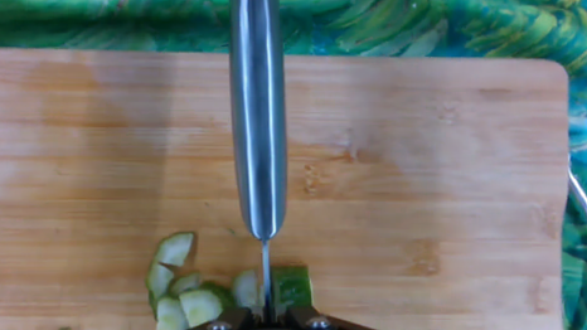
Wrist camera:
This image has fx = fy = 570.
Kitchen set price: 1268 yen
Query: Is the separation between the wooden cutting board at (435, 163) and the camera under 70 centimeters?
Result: Yes.
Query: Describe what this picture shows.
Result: A metal-handled knife is held over cut cucumber pieces on a wooden board, which rests on a colourful green cloth.
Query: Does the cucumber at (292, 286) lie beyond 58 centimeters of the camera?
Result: No.
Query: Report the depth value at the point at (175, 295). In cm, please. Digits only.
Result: 30.2
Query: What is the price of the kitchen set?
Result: 1268 yen
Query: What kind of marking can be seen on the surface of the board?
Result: Wood grain with darker knots
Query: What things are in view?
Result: Knife, cucumber pieces, wooden board, patterned cloth
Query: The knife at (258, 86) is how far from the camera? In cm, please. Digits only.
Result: 16.2
